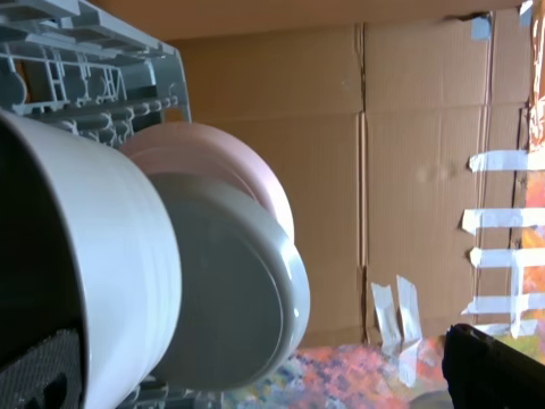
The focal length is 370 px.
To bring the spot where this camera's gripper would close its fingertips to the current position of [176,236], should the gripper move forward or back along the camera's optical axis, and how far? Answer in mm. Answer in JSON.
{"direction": "forward", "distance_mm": 140}

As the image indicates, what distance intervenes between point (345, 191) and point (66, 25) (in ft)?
2.49

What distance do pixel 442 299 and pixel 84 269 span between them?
1.05 m

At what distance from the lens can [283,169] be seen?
0.88 m

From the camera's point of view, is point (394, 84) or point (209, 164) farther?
point (394, 84)

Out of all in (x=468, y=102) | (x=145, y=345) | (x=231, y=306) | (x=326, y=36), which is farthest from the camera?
(x=468, y=102)

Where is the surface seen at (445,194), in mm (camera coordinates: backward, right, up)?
(-920, 433, 24)

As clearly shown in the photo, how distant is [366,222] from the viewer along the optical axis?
918 mm

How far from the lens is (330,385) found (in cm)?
102.4

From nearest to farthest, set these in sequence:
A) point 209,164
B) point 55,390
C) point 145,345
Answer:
1. point 55,390
2. point 145,345
3. point 209,164

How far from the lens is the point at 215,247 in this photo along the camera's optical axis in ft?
0.77

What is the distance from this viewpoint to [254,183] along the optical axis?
27.9 cm

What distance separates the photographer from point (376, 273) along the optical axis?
94.8 cm

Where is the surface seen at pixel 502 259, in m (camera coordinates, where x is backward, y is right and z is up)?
(-0.971, 0.609, -0.146)

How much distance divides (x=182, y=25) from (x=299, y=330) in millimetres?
606

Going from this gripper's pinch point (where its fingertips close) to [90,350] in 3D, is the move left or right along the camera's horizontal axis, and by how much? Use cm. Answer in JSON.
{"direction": "left", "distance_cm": 4.4}

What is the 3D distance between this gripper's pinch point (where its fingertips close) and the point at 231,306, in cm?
15.7

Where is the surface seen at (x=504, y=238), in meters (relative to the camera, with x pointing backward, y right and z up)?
(-0.958, 0.607, -0.087)

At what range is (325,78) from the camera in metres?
0.84

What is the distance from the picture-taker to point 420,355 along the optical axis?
1.02 m

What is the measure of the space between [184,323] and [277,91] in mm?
676

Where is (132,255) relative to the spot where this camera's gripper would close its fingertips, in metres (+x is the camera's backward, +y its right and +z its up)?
(-0.016, -0.041, 0.019)

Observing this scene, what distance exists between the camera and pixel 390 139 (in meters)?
0.88

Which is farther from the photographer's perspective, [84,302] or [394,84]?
[394,84]

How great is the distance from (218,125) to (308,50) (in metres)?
0.26
